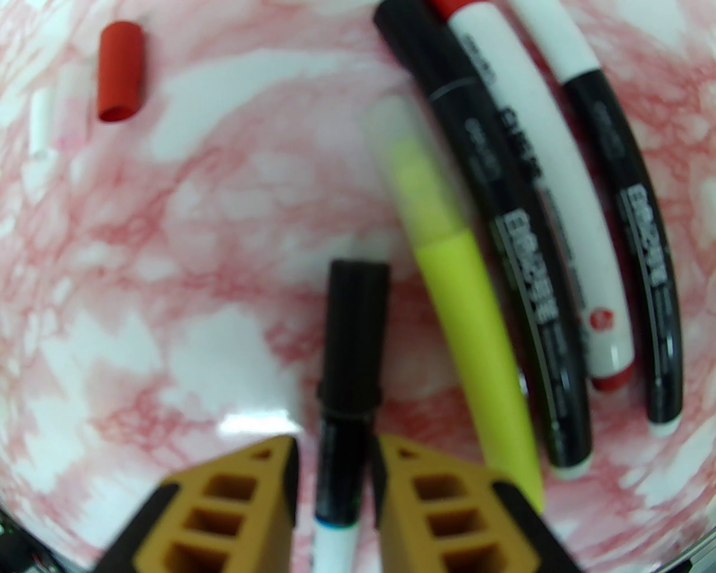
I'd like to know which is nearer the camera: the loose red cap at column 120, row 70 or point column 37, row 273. The loose red cap at column 120, row 70.
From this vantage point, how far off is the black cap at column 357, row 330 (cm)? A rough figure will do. 9 centimeters.
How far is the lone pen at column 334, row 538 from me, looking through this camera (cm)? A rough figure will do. 9 centimeters.
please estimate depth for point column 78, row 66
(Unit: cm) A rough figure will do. 11 centimeters.
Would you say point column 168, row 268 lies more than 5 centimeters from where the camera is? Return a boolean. True
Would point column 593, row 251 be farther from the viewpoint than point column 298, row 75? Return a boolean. False
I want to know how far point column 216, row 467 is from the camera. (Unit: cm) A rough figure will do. 7 centimeters.
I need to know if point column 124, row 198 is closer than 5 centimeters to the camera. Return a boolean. False
